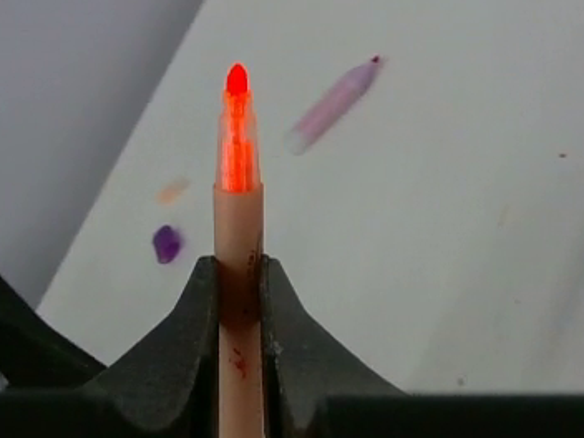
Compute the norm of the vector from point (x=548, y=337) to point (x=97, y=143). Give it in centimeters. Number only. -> 63.3
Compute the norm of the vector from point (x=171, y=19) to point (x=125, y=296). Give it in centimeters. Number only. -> 39.6
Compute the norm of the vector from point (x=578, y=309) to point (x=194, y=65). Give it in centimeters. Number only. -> 53.1
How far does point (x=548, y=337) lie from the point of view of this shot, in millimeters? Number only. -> 332
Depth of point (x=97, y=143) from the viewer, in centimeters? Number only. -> 81.6
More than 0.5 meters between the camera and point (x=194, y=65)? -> yes
